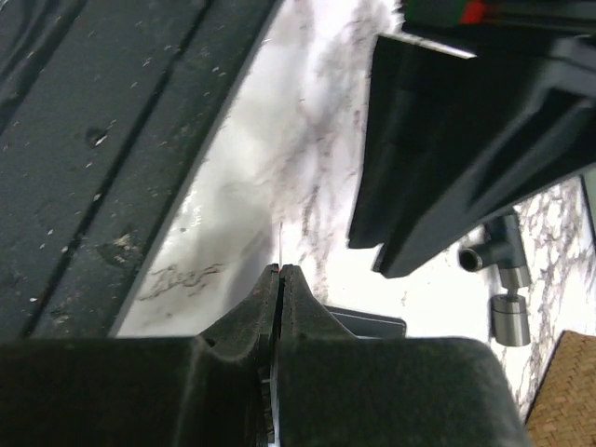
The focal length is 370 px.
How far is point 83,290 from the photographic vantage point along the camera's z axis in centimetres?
15.5

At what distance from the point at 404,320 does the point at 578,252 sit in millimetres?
316

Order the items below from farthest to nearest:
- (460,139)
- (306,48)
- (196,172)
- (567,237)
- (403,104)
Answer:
(567,237) > (306,48) > (196,172) > (403,104) > (460,139)

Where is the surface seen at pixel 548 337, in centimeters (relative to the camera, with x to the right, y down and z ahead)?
(26.9, 12.1, 39.3)

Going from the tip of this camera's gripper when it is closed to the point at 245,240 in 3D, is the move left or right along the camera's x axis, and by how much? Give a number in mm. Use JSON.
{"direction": "left", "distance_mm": 24}

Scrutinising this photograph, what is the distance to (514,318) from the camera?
0.31m

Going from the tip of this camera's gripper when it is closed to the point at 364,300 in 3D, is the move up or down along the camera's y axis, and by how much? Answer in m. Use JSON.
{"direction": "down", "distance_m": 0.029}

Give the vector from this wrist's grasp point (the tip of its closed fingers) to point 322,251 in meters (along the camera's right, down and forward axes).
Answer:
(0.019, -0.004, 0.072)

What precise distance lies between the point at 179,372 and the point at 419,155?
0.388 feet

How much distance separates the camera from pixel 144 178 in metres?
0.17

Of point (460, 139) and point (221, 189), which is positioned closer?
point (460, 139)

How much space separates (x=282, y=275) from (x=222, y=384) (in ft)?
0.28

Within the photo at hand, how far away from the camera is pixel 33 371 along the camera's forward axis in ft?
0.10

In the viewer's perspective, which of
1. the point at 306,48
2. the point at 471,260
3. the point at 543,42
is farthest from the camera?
the point at 471,260

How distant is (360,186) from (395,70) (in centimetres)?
4.4

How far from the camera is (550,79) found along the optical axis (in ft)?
0.28

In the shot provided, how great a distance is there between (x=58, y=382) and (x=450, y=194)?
0.355 ft

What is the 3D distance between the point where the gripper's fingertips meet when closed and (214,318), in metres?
0.06

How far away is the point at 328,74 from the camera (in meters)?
0.22

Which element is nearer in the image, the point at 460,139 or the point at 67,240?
the point at 460,139

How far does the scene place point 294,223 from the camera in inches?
8.29

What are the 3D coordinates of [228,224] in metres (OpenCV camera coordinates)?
(-0.037, -0.001, 0.188)

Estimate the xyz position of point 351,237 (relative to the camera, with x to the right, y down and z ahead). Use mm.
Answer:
(21, 5, 149)

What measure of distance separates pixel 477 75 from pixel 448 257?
0.21 m

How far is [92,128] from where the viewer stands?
0.15 m

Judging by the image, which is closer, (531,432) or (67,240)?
(67,240)

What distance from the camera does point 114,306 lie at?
0.16 metres
